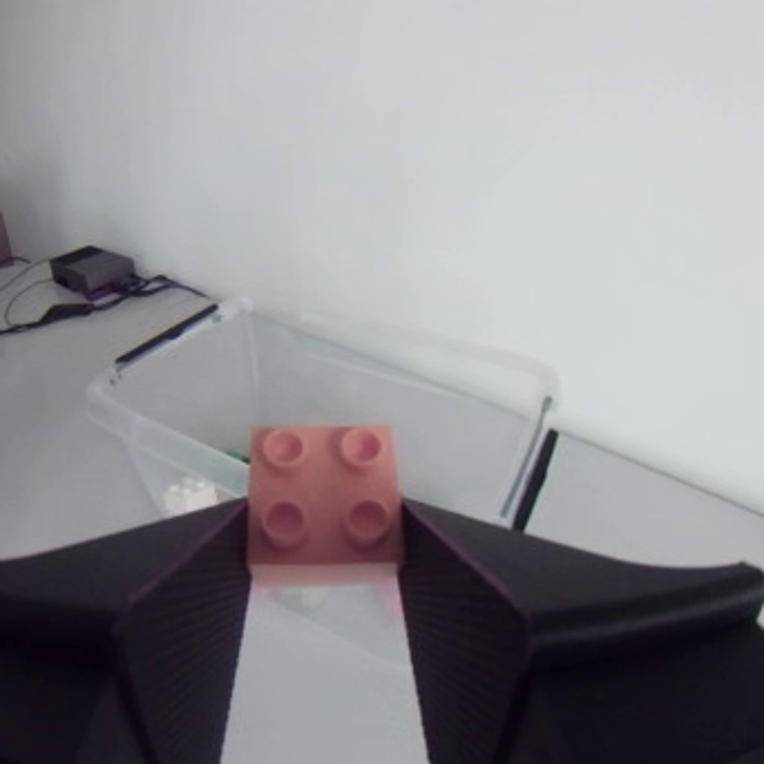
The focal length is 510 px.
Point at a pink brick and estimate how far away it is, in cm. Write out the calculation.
Pixel: (325, 501)
Opposite edges: (249, 498), (398, 493)
Apparent span = sqrt((398 - 249)^2 + (498 - 493)^2) = 149 px
Real span ≈ 3.2 cm
Depth = focal length * real span / apparent span = 510 * 3.2 / 149 = 11.0 cm
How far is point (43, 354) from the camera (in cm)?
75.7
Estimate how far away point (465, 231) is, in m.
0.539
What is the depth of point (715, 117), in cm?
30.6
